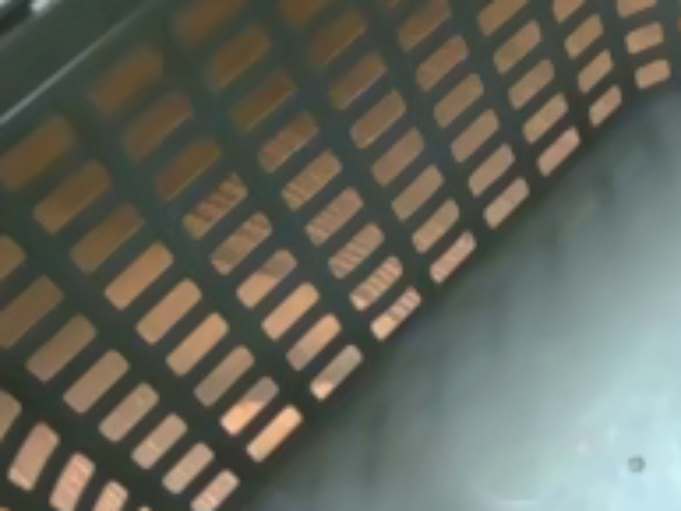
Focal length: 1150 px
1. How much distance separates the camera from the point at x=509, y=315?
around 20.4 inches
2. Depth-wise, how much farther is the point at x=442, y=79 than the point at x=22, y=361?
around 2.5 inches
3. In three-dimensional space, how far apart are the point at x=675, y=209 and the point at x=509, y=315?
around 3.6 inches
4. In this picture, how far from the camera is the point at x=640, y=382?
around 19.1 inches
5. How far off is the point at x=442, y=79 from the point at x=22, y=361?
around 7.6 inches
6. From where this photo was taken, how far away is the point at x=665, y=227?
around 20.4 inches
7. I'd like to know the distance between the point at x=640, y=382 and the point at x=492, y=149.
around 4.7 inches
